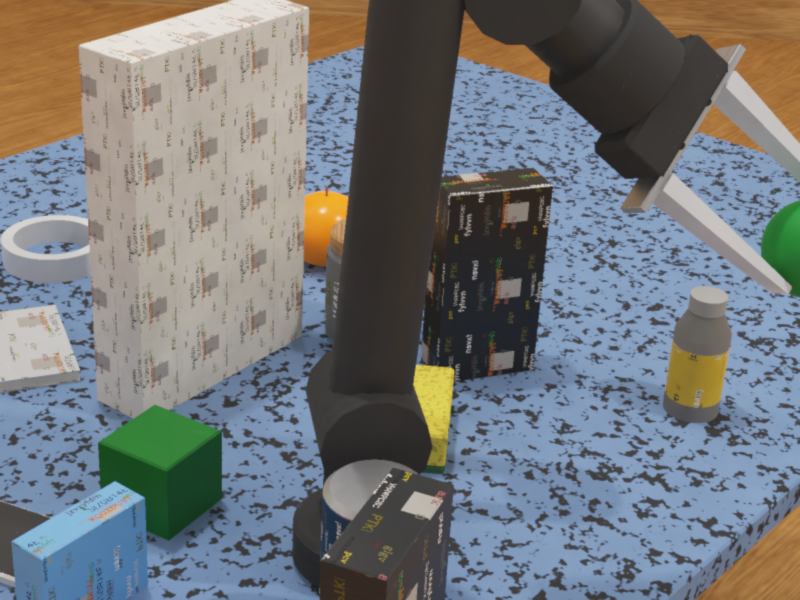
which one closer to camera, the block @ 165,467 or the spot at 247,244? The block @ 165,467 is the nearer one.
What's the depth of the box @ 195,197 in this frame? It's about 44.3 in away.
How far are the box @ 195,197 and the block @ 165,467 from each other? 8.9 in
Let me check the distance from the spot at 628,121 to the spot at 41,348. The distance is about 23.0 in.
